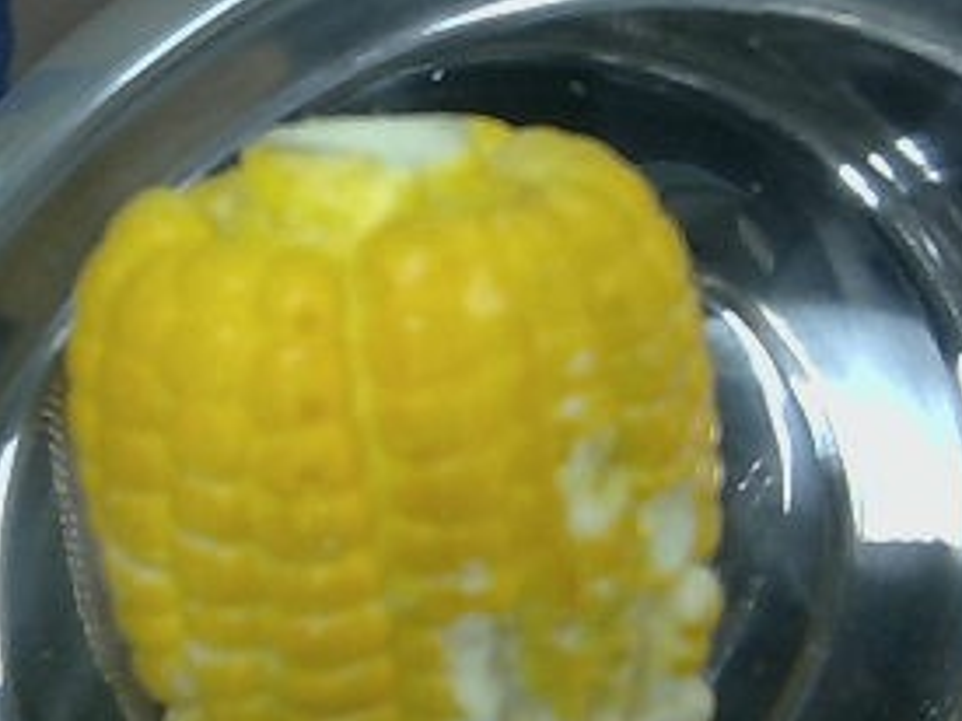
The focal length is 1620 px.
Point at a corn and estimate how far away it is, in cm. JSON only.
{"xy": [393, 397], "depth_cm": 10.7}
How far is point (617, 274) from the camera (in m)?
0.113
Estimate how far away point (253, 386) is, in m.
0.109
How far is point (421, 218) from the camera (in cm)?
11.2
